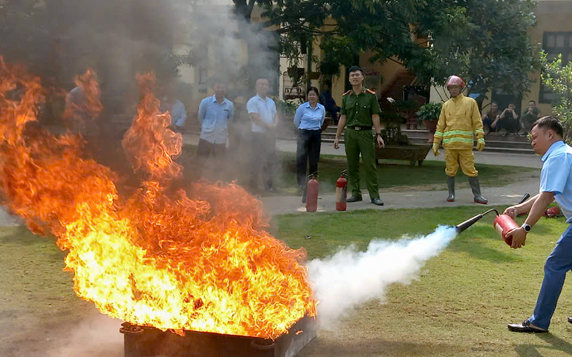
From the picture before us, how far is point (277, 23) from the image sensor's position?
12.9 meters

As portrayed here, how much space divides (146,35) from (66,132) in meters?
1.07

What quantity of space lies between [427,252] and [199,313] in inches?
97.2

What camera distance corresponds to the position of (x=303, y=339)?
5.08 meters

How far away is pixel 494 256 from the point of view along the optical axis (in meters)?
8.02

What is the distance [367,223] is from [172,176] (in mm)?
4430

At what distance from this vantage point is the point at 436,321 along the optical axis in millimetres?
5737

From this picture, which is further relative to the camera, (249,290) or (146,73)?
(146,73)

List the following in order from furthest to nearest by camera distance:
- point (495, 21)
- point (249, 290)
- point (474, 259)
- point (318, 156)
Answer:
1. point (495, 21)
2. point (318, 156)
3. point (474, 259)
4. point (249, 290)

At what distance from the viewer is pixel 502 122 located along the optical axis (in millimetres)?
22958

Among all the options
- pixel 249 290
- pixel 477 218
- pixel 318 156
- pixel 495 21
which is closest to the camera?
pixel 249 290

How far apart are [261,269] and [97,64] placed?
2.17m

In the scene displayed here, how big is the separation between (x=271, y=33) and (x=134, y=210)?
6.71 metres

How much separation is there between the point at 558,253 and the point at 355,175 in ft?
20.4

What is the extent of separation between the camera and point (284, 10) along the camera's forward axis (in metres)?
13.2

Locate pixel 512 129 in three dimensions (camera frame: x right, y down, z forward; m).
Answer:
(7.49, -1.63, 22.82)

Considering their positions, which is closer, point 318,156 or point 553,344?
point 553,344

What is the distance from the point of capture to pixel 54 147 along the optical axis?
5538 millimetres

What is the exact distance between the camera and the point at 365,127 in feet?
36.6

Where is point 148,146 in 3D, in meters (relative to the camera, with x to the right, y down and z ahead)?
(-1.16, -0.27, 5.79)

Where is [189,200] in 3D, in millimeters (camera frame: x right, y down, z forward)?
(-784, 181, 5543)

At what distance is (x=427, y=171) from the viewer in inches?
641

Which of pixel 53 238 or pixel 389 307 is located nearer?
pixel 389 307
